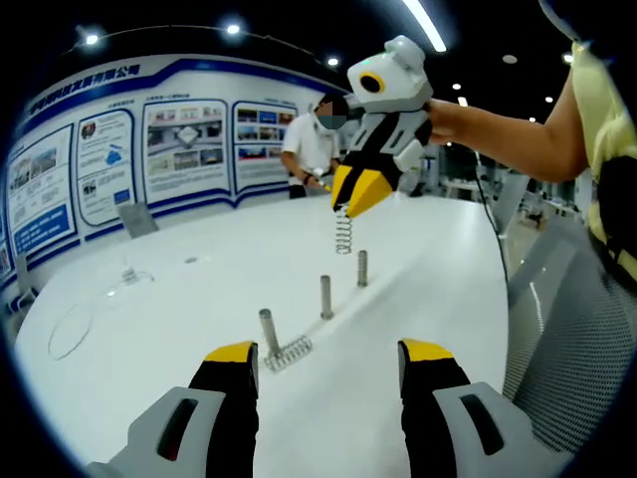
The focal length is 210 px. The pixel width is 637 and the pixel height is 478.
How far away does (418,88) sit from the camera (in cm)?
14.5

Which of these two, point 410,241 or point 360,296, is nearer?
point 360,296

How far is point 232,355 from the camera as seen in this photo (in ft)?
0.28

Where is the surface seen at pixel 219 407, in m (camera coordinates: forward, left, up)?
(0.048, 0.035, -0.054)

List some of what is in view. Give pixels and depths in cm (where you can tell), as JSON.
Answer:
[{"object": "held spring", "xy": [343, 232]}, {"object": "loose spring", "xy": [290, 351], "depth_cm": 20.3}, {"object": "bare pin", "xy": [267, 332], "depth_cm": 18.1}]

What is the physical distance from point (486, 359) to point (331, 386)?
0.559 ft

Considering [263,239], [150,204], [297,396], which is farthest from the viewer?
[150,204]

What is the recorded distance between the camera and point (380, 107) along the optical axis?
0.19m

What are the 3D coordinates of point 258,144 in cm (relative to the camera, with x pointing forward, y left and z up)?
(218.6, 76.4, 116.7)

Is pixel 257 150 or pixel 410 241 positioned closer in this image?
pixel 410 241

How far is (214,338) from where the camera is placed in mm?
215

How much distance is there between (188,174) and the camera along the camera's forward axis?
170.9 cm

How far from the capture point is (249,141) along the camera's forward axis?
209.9 centimetres

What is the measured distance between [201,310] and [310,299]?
166 mm

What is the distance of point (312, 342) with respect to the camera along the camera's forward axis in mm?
218

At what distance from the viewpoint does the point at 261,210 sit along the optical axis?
1006mm

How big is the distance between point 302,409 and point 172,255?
535mm

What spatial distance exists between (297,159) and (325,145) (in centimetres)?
23.0
